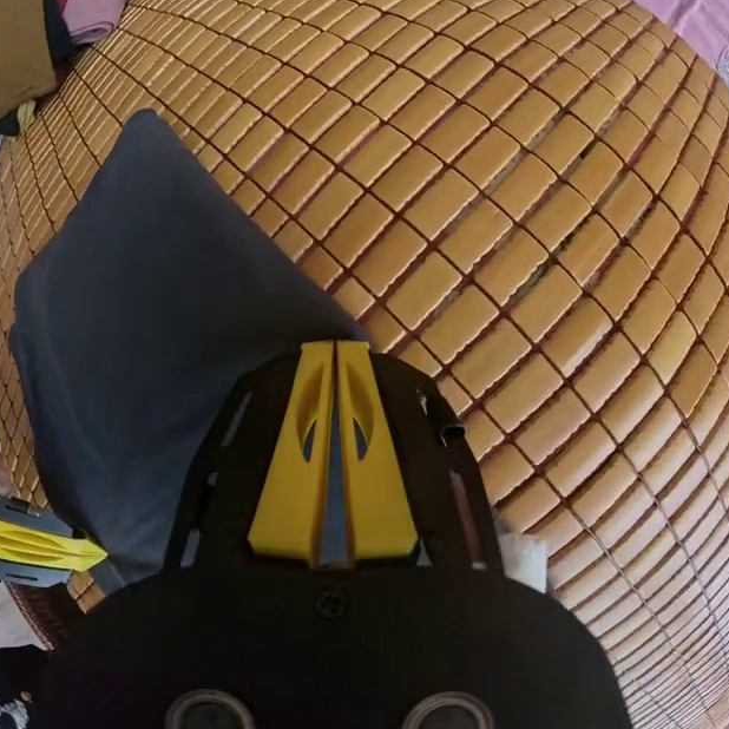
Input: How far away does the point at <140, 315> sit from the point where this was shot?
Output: 16.9cm.
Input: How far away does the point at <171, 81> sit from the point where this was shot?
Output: 17.0cm.
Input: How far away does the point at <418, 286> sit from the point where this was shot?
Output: 14.7cm.
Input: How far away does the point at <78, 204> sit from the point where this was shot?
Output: 17.8cm.
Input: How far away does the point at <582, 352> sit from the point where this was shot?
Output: 13.3cm.
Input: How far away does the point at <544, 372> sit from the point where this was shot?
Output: 13.7cm.
